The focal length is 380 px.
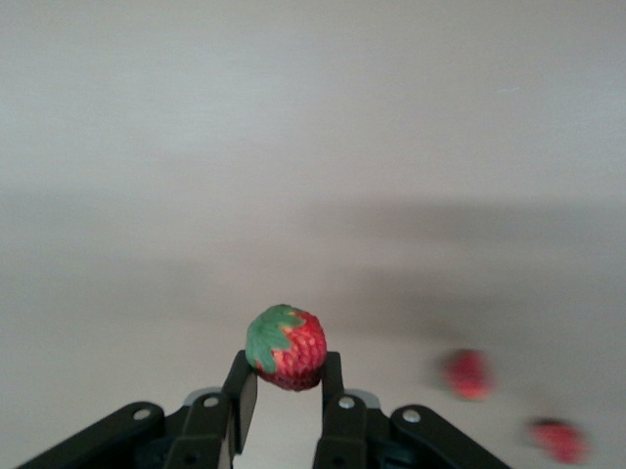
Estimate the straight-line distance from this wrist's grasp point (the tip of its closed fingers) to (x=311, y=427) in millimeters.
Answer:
214

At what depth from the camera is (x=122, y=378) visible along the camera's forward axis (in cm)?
35.8

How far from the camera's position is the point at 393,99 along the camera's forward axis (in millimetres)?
278

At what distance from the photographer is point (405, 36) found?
0.881 ft

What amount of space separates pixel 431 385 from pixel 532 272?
12.5cm

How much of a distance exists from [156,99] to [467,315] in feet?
0.997

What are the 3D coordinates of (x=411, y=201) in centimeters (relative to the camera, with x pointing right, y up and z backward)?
(7.4, 2.6, -29.2)

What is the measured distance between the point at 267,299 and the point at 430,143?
7.17 inches

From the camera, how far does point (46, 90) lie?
30.9cm

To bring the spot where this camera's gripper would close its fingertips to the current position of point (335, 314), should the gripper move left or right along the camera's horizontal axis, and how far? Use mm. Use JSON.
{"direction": "right", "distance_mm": 27}

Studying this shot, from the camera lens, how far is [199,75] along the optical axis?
292 millimetres

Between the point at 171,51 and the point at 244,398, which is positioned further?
the point at 171,51

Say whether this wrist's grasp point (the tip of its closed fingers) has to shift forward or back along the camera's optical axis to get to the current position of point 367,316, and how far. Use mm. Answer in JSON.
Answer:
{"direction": "forward", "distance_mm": 152}

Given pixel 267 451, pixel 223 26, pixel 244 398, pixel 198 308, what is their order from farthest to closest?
pixel 267 451 → pixel 198 308 → pixel 223 26 → pixel 244 398

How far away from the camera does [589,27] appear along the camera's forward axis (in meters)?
0.254

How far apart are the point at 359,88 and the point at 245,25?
0.319ft

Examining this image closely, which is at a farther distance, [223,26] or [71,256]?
[71,256]

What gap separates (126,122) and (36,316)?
0.208 meters

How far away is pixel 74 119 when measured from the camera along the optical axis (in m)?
0.311

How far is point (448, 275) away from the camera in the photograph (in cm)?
30.0

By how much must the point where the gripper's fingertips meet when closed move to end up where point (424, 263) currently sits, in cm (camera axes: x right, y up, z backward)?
(9.7, 3.8, -13.7)

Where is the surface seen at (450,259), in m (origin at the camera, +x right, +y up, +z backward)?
(0.106, -0.018, -0.298)

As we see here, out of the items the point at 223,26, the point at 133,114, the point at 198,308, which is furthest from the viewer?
the point at 198,308

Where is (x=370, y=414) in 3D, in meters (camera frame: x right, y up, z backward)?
(0.017, -0.056, -0.117)

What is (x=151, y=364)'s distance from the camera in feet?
1.152

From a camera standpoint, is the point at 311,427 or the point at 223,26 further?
the point at 311,427

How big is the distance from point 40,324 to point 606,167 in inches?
19.64
